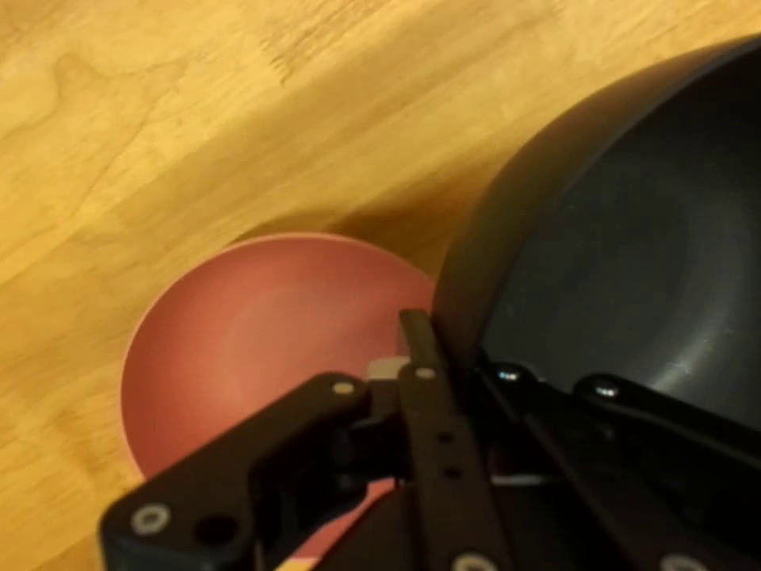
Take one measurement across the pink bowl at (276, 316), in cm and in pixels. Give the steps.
True span ≈ 15.2 cm
Edges: (121, 394), (403, 260)
Span in the image = √((403 − 121)² + (394 − 260)²) = 312 px
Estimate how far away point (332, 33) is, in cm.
28.9
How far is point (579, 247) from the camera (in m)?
0.200
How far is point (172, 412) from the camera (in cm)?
30.9
